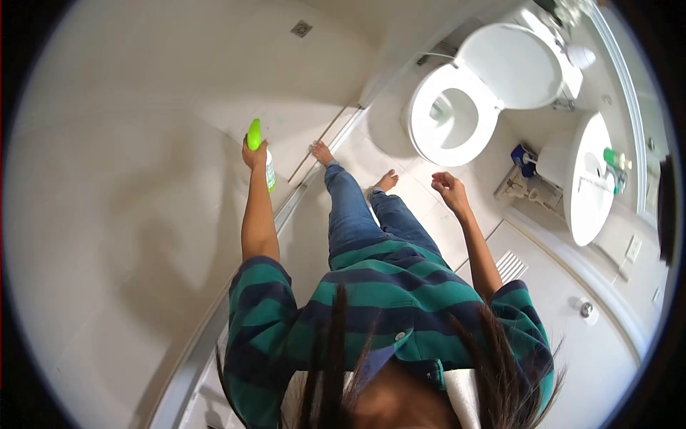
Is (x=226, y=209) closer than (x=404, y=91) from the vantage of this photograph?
Yes

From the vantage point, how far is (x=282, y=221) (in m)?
0.80

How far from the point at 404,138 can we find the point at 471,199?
58.6 centimetres

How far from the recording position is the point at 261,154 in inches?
20.12

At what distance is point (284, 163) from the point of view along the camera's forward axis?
119.6 cm

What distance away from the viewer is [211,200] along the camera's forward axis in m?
0.66

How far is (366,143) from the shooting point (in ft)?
3.76

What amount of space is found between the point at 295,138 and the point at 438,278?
3.482 ft

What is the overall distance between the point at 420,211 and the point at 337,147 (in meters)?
0.60

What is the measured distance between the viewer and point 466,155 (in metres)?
0.74

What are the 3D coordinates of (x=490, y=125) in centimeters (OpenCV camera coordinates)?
(62.3, -34.7, 68.3)

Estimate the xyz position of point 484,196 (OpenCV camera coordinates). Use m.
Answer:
(0.925, -0.090, 1.161)

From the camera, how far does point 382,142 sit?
1.13m

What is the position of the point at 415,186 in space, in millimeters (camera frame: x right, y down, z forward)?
(435, -136, 1175)

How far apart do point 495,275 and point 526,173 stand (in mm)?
1180

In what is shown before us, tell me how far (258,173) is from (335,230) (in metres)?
0.26

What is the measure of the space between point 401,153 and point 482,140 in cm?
49.1

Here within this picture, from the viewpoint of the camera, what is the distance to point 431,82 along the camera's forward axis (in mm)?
646

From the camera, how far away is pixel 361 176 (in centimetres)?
119.8
